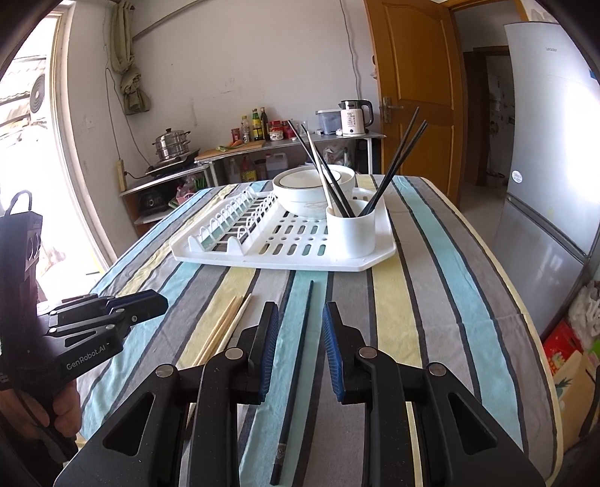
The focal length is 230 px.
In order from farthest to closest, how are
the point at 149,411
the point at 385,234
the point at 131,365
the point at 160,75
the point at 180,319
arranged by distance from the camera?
the point at 160,75 > the point at 385,234 > the point at 180,319 > the point at 131,365 > the point at 149,411

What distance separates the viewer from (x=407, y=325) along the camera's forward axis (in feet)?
0.716

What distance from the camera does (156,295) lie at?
0.569 feet

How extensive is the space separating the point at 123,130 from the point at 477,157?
148.85 inches

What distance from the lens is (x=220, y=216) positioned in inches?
19.69

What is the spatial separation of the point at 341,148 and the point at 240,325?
1.596 m

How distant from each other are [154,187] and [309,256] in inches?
62.76

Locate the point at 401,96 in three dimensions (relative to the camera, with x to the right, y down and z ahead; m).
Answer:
(0.696, -1.041, 1.175)

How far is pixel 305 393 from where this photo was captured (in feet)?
0.576

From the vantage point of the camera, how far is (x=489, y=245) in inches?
53.69

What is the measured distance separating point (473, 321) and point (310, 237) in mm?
274

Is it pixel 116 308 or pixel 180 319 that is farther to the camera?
pixel 180 319

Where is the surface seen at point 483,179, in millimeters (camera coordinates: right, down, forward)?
(2563, -997, 2314)

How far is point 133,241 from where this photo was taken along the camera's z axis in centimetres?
142.0

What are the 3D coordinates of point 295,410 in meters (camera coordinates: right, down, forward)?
(-0.002, 0.135, 0.163)

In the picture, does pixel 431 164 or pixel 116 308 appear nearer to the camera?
pixel 116 308

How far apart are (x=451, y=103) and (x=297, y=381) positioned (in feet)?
6.448

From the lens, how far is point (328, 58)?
4.247ft

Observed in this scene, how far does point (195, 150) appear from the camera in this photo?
1.459 meters

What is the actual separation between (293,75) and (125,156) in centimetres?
139.9

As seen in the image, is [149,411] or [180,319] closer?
[149,411]

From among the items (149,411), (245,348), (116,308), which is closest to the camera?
(149,411)

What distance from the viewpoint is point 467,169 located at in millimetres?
2358
